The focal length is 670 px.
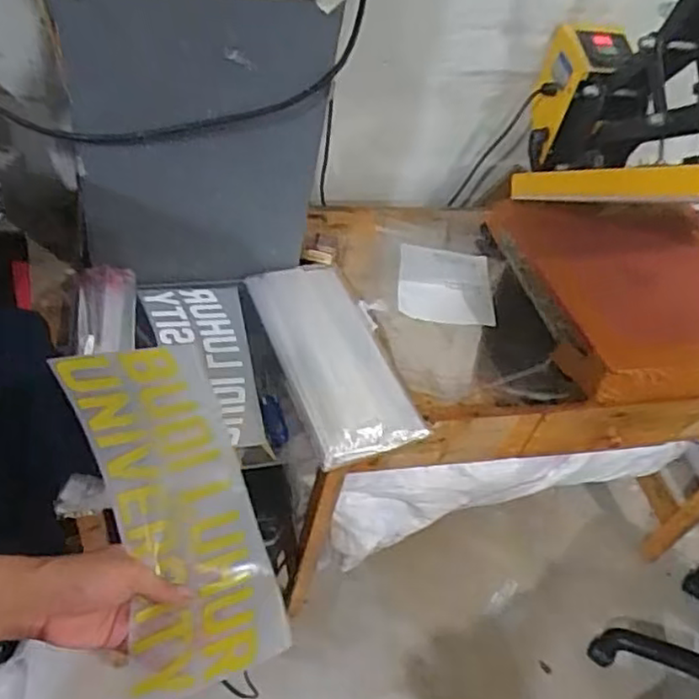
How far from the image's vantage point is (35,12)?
2.797 ft

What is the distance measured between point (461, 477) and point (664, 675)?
2.317ft

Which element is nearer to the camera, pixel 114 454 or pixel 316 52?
pixel 114 454

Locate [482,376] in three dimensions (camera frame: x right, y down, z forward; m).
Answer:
(0.205, 0.043, 1.044)

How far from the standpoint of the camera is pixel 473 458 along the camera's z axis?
3.709ft

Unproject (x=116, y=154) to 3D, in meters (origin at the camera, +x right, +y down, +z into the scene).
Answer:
(-0.332, -0.277, 0.957)

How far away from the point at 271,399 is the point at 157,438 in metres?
0.32

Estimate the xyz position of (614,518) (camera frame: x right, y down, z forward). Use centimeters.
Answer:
(68.2, 43.6, 174.2)

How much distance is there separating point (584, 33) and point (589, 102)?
133mm

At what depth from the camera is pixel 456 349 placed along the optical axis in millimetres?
1049

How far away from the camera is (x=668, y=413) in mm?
1128

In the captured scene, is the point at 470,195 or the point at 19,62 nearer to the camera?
the point at 19,62

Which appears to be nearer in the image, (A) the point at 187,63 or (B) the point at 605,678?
(A) the point at 187,63

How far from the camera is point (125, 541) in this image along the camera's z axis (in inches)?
22.26

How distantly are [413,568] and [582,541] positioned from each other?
1.534 ft

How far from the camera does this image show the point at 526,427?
3.513ft

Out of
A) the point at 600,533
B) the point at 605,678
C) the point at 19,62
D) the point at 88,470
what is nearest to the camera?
the point at 88,470

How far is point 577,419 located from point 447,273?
0.33 metres

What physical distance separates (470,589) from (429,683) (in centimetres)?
23.3

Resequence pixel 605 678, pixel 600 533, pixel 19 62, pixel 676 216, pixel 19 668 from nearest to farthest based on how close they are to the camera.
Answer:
pixel 19 62 → pixel 676 216 → pixel 19 668 → pixel 605 678 → pixel 600 533

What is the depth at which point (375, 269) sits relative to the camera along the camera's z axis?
116.7cm

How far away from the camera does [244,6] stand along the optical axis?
2.587 feet

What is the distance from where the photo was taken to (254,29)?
800 mm
